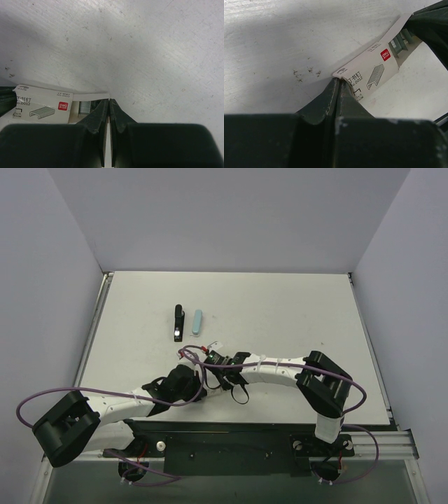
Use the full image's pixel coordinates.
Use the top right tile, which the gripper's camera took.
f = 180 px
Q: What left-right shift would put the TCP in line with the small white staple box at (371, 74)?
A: My estimate is 2.6 centimetres right.
